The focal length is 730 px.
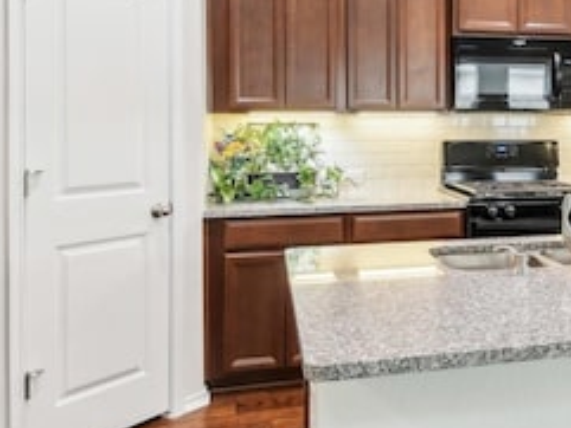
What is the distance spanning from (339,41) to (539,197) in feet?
4.39

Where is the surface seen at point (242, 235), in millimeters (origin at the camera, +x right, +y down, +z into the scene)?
(-171, 88, 3600)

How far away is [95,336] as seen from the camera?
3.20 metres

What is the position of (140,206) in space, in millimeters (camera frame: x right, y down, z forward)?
(-561, -46, 3269)

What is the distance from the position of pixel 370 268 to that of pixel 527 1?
2431mm

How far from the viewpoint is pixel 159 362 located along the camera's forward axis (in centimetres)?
343

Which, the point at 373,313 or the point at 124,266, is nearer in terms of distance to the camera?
the point at 373,313

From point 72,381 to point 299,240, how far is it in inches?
42.8

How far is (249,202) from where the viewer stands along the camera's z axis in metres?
3.77

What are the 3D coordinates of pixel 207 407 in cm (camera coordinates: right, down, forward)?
(-30, 85, 357)

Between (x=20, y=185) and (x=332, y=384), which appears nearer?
(x=332, y=384)

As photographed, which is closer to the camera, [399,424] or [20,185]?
[399,424]

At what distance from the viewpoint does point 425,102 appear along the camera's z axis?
12.8 feet

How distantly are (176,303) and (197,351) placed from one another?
0.91ft

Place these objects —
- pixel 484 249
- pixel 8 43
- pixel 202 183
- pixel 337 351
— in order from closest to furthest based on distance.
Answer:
1. pixel 337 351
2. pixel 484 249
3. pixel 8 43
4. pixel 202 183

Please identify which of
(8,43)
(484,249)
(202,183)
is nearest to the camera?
(484,249)

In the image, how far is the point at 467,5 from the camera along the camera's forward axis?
3744 mm

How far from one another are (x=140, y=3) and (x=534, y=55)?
2.06m

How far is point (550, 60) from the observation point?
3.82 metres

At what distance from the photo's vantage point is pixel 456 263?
215cm

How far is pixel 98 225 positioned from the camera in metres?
3.14

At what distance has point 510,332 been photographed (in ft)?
4.42

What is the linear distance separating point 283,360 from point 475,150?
1.58 meters
